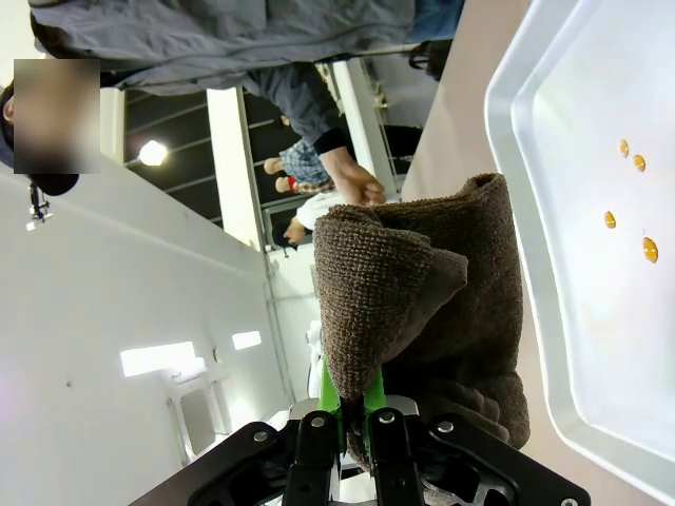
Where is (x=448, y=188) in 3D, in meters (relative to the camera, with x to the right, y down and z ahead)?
(0.197, -0.129, 0.653)

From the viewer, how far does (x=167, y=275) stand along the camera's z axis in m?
3.083

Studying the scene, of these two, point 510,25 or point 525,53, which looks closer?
point 525,53

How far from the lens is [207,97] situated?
5.453 metres

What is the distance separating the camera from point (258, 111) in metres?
5.663

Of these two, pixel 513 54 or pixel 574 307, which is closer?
pixel 513 54

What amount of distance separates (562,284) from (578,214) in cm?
7.7

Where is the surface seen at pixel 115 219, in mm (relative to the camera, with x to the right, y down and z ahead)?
(-1594, -298, 2448)

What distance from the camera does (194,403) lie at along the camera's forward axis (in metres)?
2.941

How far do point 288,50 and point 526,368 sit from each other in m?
0.598

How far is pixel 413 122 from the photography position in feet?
12.393

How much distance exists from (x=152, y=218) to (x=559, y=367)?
128.43 inches

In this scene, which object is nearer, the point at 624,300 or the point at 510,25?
the point at 624,300

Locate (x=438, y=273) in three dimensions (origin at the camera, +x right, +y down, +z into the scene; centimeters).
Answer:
(3.2, 0.4, 11.7)

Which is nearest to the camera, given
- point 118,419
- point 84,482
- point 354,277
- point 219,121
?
point 354,277

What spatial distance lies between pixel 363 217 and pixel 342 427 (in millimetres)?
65

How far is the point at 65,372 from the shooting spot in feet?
5.306

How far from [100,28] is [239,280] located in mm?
4669

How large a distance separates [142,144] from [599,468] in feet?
20.375

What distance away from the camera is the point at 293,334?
216.95 inches

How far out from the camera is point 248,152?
18.229 ft

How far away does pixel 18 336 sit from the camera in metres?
1.346

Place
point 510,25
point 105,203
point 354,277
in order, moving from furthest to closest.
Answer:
point 105,203, point 510,25, point 354,277
